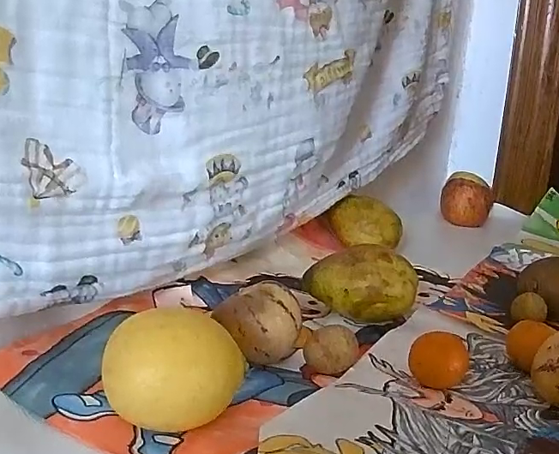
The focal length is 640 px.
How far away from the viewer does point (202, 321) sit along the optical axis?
0.273 meters

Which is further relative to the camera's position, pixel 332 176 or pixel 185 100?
pixel 332 176

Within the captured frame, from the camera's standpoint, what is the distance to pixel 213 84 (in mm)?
380

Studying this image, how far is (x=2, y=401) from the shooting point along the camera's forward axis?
0.901 ft

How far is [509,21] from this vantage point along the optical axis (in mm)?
808

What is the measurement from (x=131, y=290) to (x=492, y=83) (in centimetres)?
64.2

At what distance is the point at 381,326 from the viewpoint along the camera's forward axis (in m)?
0.415

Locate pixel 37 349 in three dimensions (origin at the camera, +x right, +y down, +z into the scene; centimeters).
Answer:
(-13.2, 6.0, 32.1)

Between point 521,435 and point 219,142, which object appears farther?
point 219,142

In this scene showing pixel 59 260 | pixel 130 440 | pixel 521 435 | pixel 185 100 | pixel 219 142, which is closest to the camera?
pixel 130 440

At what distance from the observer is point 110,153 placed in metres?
0.326

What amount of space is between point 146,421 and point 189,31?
218 mm

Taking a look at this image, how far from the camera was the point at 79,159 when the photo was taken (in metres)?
0.311

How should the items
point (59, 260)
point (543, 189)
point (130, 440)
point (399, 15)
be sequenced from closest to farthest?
point (130, 440)
point (59, 260)
point (399, 15)
point (543, 189)

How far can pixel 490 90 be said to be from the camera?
83.8cm

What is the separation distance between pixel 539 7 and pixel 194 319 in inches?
28.44

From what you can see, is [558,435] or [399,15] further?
[399,15]

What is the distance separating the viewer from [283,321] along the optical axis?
13.06 inches

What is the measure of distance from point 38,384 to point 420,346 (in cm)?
20.1

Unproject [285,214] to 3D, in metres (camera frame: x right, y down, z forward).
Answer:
(0.005, -0.010, 0.494)

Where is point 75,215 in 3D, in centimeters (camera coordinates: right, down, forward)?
(-10.4, -0.9, 31.5)

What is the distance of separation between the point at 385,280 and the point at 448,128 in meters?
0.516

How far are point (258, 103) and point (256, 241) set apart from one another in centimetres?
10.3
